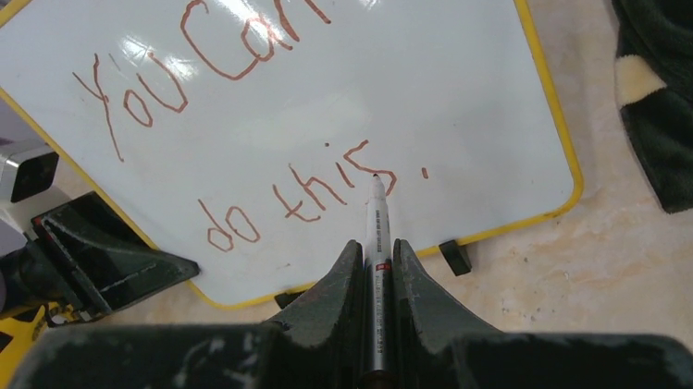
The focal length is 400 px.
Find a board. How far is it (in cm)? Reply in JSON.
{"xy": [229, 88], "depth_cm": 26.2}
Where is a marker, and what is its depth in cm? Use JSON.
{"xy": [377, 357], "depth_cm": 8.8}
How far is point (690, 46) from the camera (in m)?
0.265
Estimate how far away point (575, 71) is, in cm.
33.9
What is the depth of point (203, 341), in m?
0.033
